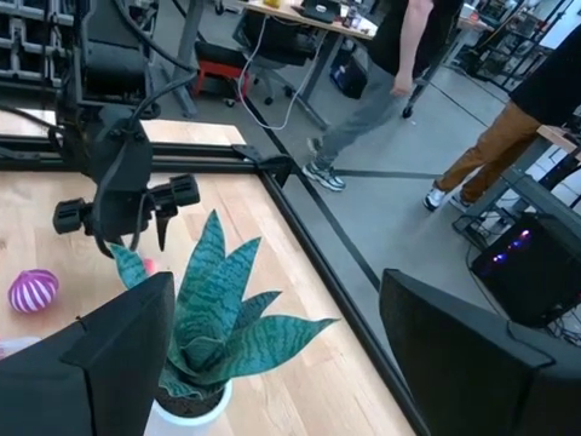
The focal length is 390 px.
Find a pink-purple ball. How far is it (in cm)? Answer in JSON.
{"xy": [33, 291], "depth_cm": 46.1}
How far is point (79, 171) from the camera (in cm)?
68.7
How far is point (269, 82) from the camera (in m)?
3.403
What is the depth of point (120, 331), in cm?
7.1
